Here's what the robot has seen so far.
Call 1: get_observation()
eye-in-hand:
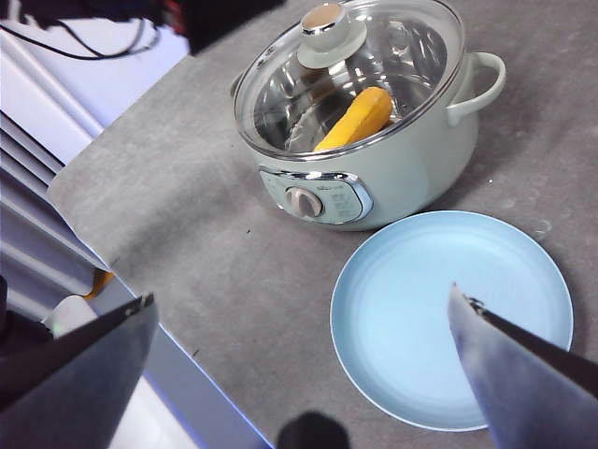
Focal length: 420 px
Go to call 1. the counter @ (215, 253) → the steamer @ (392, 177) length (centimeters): 26.1
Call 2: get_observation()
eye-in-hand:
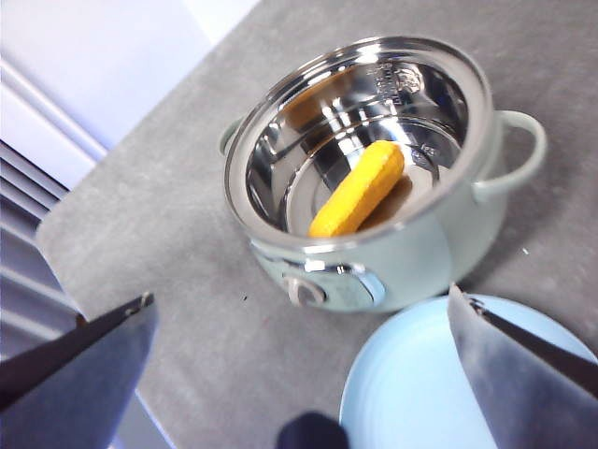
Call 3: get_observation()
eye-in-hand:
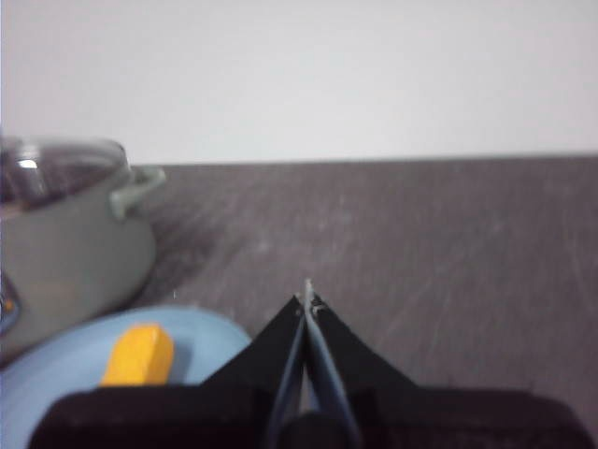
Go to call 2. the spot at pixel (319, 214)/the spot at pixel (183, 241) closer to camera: spot at pixel (319, 214)
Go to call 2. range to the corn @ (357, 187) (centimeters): 39.1
